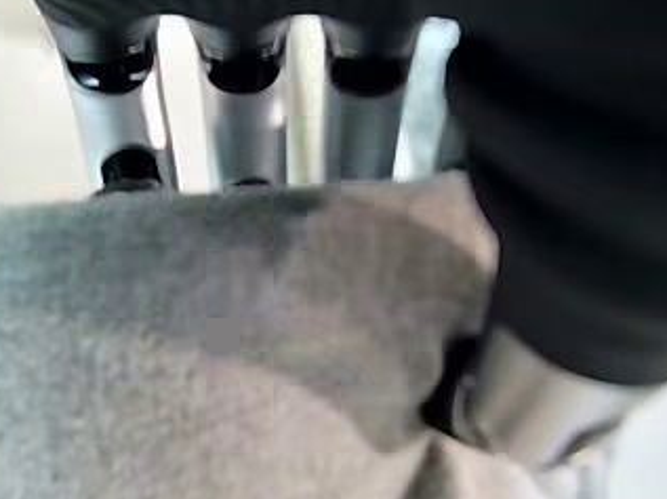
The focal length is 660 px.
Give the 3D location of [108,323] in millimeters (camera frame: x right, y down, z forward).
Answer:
(-33, 11, 96)

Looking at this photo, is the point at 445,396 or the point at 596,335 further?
the point at 445,396

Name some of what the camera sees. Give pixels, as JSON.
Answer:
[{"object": "cloth", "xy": [192, 411]}]

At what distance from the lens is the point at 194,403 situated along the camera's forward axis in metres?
0.10

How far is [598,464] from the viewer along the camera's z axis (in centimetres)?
8.8

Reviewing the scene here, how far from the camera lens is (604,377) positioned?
69 mm

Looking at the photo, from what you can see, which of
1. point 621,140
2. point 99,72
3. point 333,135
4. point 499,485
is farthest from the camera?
point 333,135

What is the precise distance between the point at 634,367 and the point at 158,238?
69 mm

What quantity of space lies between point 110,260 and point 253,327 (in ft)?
0.08

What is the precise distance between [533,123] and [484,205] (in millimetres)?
15

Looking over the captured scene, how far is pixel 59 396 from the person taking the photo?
0.305 ft

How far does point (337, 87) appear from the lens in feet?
0.40

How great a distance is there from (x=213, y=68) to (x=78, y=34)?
0.03 m

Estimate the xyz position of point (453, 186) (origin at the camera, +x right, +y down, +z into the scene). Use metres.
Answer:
(0.018, -0.009, 0.102)

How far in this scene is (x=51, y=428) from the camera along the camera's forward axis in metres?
0.09

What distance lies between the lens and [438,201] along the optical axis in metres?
0.10

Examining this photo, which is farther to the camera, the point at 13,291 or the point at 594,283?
the point at 13,291

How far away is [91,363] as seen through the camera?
95 mm
